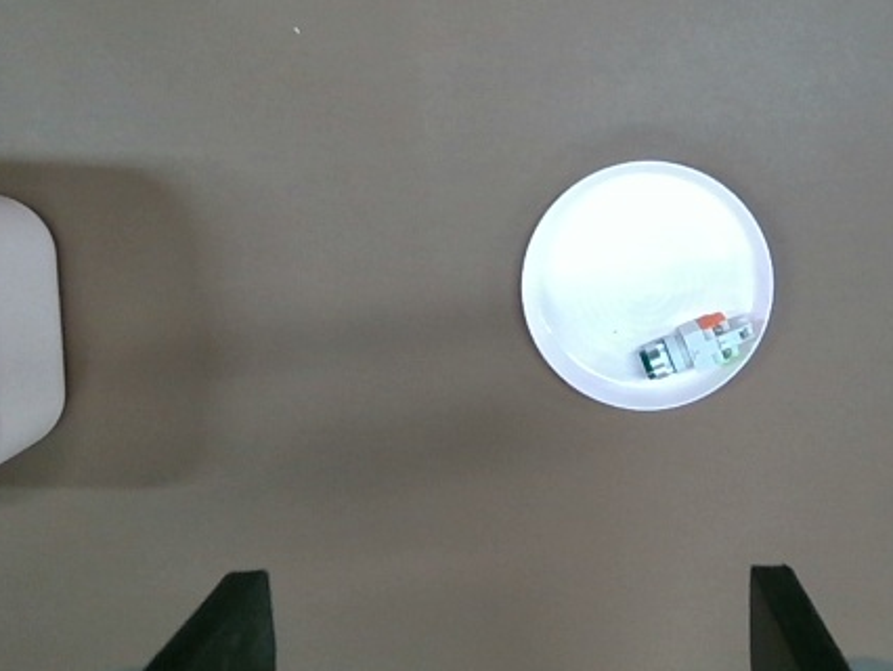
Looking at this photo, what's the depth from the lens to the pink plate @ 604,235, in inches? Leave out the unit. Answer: 23.9
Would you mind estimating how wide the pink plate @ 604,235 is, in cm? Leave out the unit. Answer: 18.8
